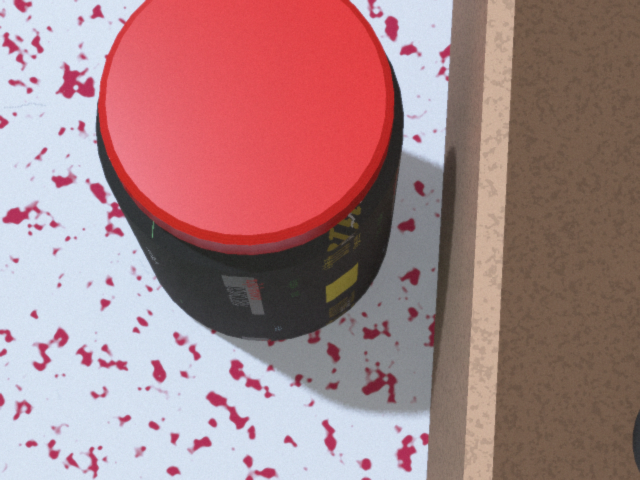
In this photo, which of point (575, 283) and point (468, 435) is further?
point (575, 283)

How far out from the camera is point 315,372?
53.9 cm

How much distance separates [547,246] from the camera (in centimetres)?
54.3

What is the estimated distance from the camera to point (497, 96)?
38.0 cm

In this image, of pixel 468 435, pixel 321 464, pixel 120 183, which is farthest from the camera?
pixel 321 464

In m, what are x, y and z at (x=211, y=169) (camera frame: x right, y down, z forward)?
(-0.025, -0.016, 0.416)

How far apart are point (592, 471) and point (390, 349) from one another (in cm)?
7.0

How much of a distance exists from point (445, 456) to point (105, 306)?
149 millimetres

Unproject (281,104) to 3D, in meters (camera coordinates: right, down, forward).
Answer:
(-0.009, -0.032, 0.419)

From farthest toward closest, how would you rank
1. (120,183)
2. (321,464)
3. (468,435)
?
(321,464) → (120,183) → (468,435)

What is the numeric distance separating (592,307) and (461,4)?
10.3 cm

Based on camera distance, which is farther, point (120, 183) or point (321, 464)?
point (321, 464)

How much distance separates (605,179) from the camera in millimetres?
548

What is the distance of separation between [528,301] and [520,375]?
0.90 inches

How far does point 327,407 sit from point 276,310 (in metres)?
0.062

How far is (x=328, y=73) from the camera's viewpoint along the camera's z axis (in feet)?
1.379

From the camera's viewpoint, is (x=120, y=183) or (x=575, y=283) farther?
(x=575, y=283)

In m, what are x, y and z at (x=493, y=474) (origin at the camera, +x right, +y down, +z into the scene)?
(0.052, 0.070, 0.529)

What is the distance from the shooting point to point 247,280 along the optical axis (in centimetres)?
44.0

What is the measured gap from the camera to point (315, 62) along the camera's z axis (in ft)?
1.381

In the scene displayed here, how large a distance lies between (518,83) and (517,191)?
1.37 inches

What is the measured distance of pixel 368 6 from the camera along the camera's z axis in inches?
22.18

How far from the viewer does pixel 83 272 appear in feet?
1.791
